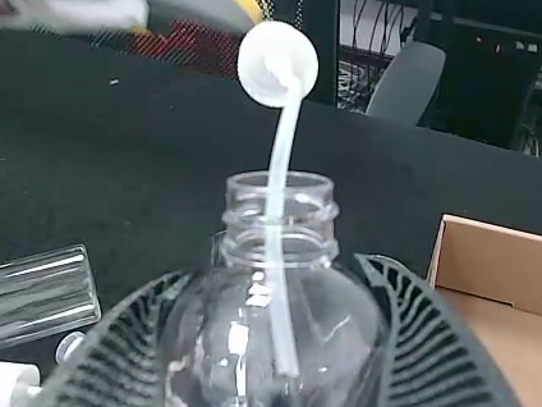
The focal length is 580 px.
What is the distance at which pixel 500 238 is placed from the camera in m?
0.364

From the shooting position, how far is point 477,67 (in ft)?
5.705

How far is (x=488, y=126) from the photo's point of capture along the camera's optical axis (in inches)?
72.22

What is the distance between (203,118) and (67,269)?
0.218m

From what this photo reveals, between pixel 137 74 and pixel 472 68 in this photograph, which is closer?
pixel 137 74

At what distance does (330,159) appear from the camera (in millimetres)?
512

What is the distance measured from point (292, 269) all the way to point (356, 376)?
0.072 feet

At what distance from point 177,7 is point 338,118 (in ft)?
1.325

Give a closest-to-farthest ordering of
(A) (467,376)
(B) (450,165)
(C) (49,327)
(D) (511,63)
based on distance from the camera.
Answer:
(A) (467,376) → (C) (49,327) → (B) (450,165) → (D) (511,63)

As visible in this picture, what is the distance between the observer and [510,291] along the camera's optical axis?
0.380m

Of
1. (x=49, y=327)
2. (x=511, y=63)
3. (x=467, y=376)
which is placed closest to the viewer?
(x=467, y=376)

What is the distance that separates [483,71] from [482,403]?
182.1cm

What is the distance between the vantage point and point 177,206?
451mm

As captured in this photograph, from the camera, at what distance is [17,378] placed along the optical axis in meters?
0.288

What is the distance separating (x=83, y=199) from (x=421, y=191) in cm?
26.9

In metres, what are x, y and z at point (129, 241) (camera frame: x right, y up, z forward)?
(-0.099, -0.026, 0.415)

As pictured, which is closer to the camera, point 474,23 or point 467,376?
point 467,376

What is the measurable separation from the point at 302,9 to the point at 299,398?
67.6 centimetres

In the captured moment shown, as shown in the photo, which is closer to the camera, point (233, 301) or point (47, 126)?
point (233, 301)

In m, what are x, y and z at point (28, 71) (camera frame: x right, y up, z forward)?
(-0.255, 0.140, 0.624)

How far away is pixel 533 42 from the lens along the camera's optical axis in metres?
1.627

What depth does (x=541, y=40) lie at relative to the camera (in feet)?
5.339

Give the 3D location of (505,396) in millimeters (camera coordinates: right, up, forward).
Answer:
(34, -28, 85)
